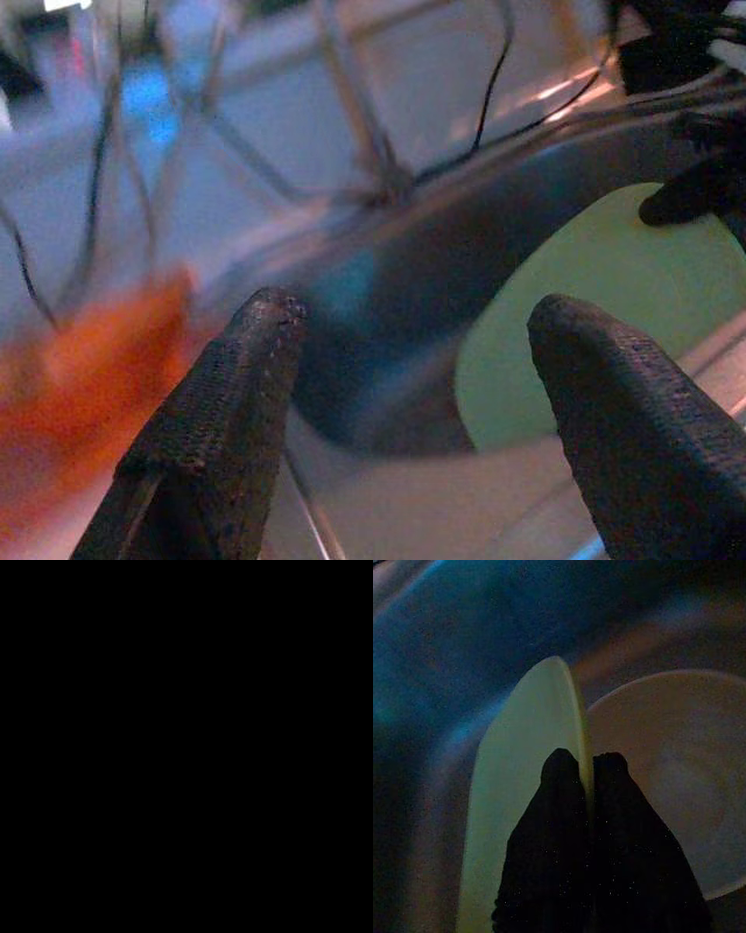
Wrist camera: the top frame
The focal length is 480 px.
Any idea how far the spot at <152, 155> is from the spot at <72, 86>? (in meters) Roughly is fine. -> 0.10 m
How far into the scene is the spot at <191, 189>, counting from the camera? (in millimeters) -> 493 mm
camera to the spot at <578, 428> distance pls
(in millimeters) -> 83 mm
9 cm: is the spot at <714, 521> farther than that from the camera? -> no
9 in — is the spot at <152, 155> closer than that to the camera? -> no
